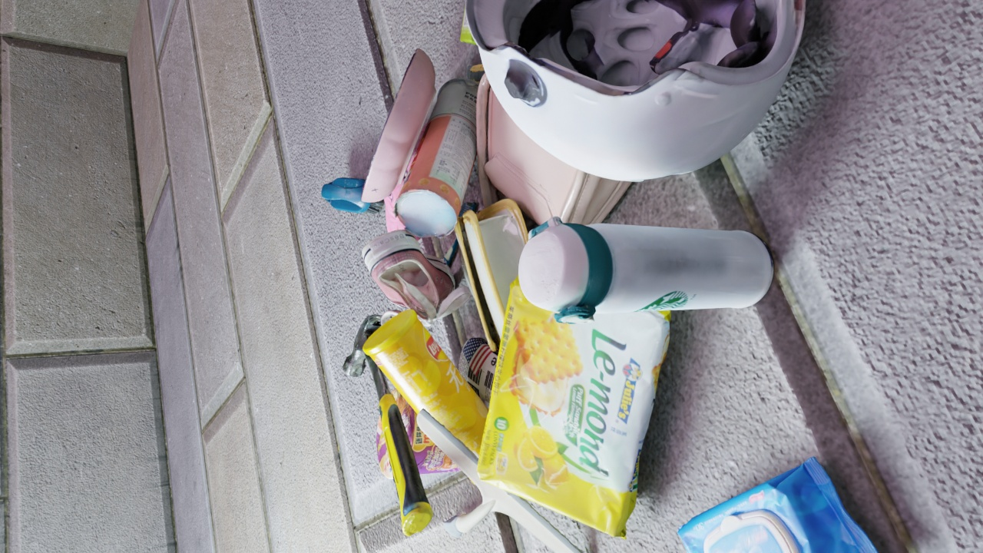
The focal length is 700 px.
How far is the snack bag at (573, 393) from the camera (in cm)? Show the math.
Opposite edges: (648, 311), (604, 533)
Actual size parallel to the image plane ≈ 21.9 cm
Size in pixels = √((648 - 604)² + (533 - 311)²) = 226 px
Distance from the camera = focal length · actual size / size in pixels = 700 · 21.9 / 226 = 67.8 cm
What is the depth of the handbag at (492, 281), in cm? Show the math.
Opposite edges: (464, 212), (498, 347)
Actual size parallel to the image plane ≈ 16.0 cm
Size in pixels = √((498 - 464)² + (347 - 212)²) = 139 px
Distance from the camera = focal length · actual size / size in pixels = 700 · 16.0 / 139 = 80.6 cm
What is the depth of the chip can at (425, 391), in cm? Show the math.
Opposite edges: (381, 321), (481, 441)
Actual size parallel to the image plane ≈ 17.8 cm
Size in pixels = √((481 - 381)² + (441 - 321)²) = 156 px
Distance from the camera = focal length · actual size / size in pixels = 700 · 17.8 / 156 = 79.9 cm
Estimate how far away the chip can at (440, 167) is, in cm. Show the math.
Opposite edges: (472, 80), (417, 236)
Actual size parallel to the image plane ≈ 19.0 cm
Size in pixels = √((472 - 417)² + (236 - 80)²) = 165 px
Distance from the camera = focal length · actual size / size in pixels = 700 · 19.0 / 165 = 80.6 cm
